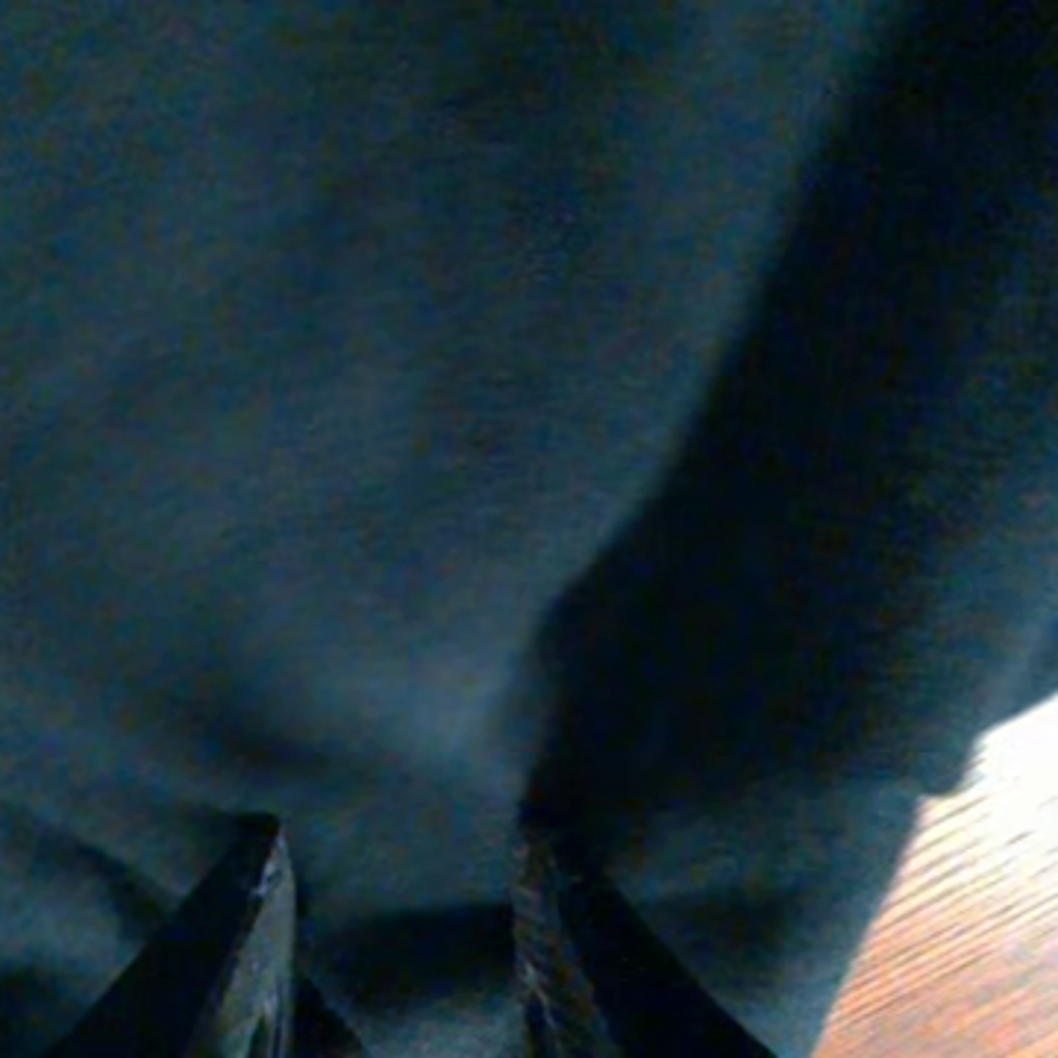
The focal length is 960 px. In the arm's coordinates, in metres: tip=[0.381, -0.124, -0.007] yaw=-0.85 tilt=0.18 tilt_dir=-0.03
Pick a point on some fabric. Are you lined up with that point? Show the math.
Fabric: at (371, 421)
Where the gripper would land: (395, 835)
Offset right in the picture ≈ -0.002 m
Offset up in the picture ≈ 0.043 m
Picture right, in the arm's axes = (cos(yaw), sin(yaw)) = (cos(-0.85), sin(-0.85)) = (0.660, -0.751)
Picture up, in the arm's axes = (-sin(yaw), cos(yaw)) = (0.751, 0.660)
Move = offset right × picture right + offset up × picture up = -0.002 × (0.660, -0.751) + 0.043 × (0.751, 0.660) = (0.031, 0.030) m
Target = tip + move = (0.381, -0.124) + (0.031, 0.030) = (0.412, -0.094) m
Length of the move = √(0.031² + 0.030²) = 0.043 m
Lined up (within 0.02 m)? 0.043 ≥ 0.02, so no
